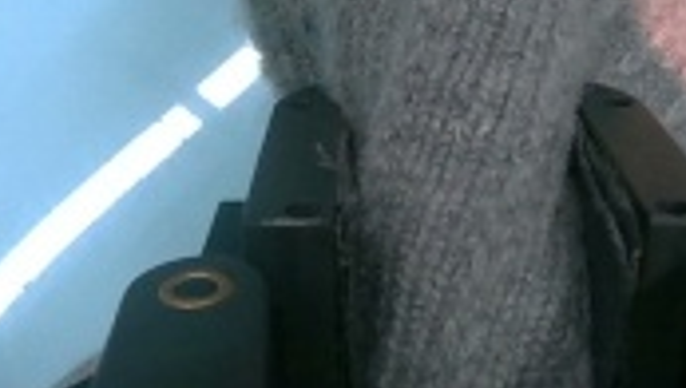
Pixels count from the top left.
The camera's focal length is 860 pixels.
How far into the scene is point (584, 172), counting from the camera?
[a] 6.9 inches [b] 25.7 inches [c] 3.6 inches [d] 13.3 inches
[c] 3.6 inches
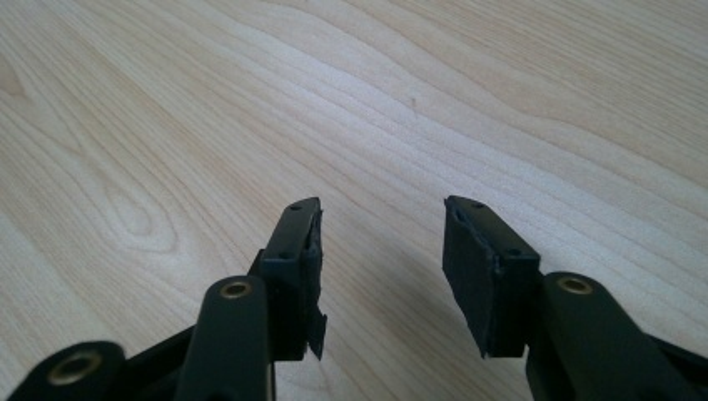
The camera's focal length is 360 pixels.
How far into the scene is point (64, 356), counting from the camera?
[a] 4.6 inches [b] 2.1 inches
[b] 2.1 inches
